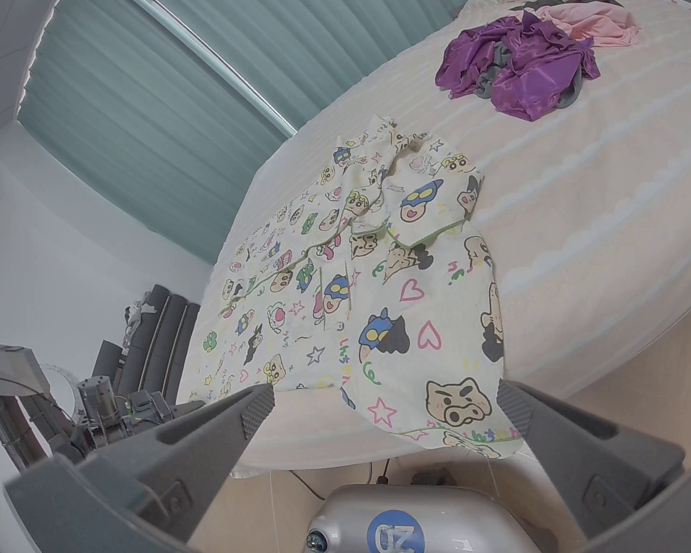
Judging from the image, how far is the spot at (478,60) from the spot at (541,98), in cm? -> Roughly 13.4cm.
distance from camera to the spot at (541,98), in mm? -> 194mm or so.
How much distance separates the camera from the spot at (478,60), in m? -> Maybe 0.253m.
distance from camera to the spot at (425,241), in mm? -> About 207mm.
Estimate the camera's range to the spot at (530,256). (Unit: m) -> 0.153m, roughly.
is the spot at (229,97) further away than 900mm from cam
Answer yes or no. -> yes
